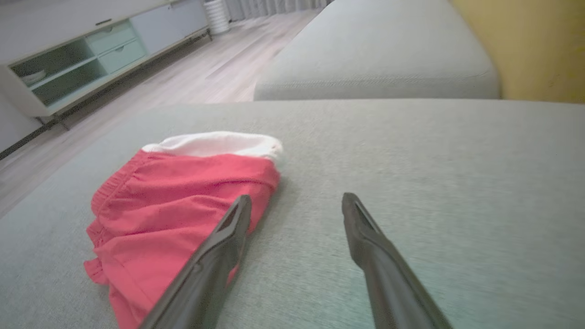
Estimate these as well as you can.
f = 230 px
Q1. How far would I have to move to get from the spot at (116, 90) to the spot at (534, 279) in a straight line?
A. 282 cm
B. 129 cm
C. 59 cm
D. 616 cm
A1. A

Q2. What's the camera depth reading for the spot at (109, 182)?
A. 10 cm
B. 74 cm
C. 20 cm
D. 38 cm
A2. C

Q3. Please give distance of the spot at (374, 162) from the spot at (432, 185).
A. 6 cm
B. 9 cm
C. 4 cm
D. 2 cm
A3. A

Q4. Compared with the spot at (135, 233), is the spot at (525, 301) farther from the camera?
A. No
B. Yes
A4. A

